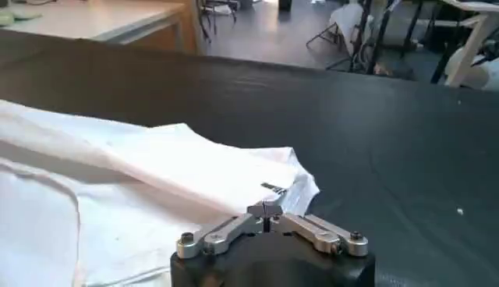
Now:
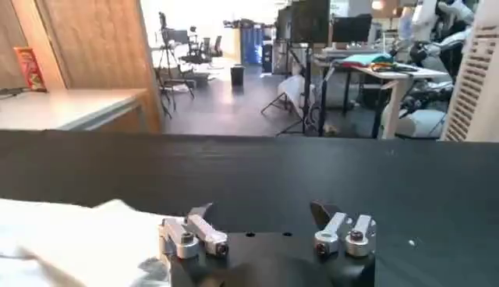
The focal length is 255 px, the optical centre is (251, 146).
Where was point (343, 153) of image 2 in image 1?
[396, 96]
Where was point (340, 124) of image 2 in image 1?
[394, 67]
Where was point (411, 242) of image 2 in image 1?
[459, 210]
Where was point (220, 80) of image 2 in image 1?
[266, 3]
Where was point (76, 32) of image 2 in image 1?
out of view
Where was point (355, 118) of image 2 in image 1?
[414, 62]
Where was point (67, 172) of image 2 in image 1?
[98, 84]
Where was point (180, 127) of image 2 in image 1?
[219, 53]
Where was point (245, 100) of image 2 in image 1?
[291, 29]
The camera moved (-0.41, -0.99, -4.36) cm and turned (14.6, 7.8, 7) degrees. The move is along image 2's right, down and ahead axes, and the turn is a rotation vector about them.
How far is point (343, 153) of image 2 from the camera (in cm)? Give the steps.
In image 1: (396, 96)
Lens distortion: small
Corrected for the turn = (396, 96) rotated by (-14.6, -7.8, -7) degrees = (348, 149)
Disparity in x = 348 − 343 = 5 px, too small to triangulate
Estimated depth ≈ 55.1 cm
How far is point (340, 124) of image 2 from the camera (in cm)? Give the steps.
In image 1: (394, 67)
Lens distortion: small
Corrected for the turn = (394, 67) rotated by (-14.6, -7.8, -7) degrees = (340, 124)
Disparity in x = 340 − 340 = 0 px, too small to triangulate
Estimated depth ≈ 314.2 cm
